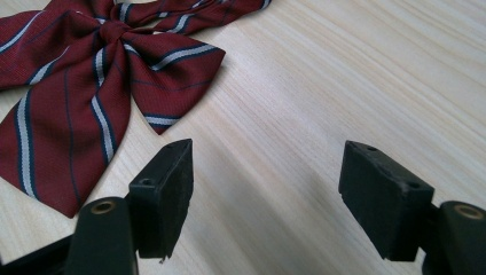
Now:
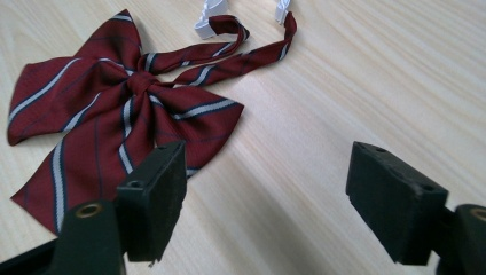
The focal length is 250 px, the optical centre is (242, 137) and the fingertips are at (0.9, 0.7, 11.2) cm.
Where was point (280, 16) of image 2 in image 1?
out of view
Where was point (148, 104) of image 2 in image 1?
[122, 53]
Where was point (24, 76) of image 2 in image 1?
out of view
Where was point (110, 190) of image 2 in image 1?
[82, 143]
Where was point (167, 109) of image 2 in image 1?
[143, 56]
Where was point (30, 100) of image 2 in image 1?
out of view
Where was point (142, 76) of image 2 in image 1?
[116, 24]
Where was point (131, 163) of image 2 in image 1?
[104, 115]
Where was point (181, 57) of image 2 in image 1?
[158, 8]
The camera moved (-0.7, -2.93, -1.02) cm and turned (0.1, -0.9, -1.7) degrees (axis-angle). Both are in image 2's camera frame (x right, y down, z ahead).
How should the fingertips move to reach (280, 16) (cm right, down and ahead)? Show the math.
Same point in image 1: out of view, so can't triangulate
Depth: about 18.0 cm
Right of the camera = (x - centre x) * depth / focal length = (280 - 242) * 18.0 / 250 = 2.7 cm
Down from the camera = (y - centre y) * depth / focal length = (16 - 137) * 18.0 / 250 = -8.7 cm
From the fingertips = (right, down, depth) - fingertips = (2.7, -8.7, 18.0) - (0.9, 0.7, 11.2) = (1.8, -9.4, 6.8) cm
Between the fingers? no
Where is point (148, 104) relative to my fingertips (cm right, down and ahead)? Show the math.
Same point in image 1: (122, 53)
Lens distortion: small
With the camera's turn undone = (122, 53) rotated by (-0.1, 0.9, 1.7) degrees = (129, 51)
Shift in y = 51 - 104 = -53 px
Pixels from centre = 51 - 137 = -86 px
Depth = (focal length * move down - pixels from centre * move ahead) / shift = (250 * (-2.93) - (-86) * (-1.02)) / (-53) = (-732.5 - 87.72) / (-53) = -820.22 / (-53) = 15.5 cm
Right of the camera = (x - centre x) * depth / focal length = (148 - 242) * 15.5 / 250 = -5.8 cm
Down from the camera = (y - centre y) * depth / focal length = (104 - 137) * 15.5 / 250 = -2.0 cm
From the fingertips = (right, down, depth) - fingertips = (-5.8, -2.0, 15.5) - (0.9, 0.7, 11.2) = (-6.7, -2.7, 4.3) cm
Between the fingers? no
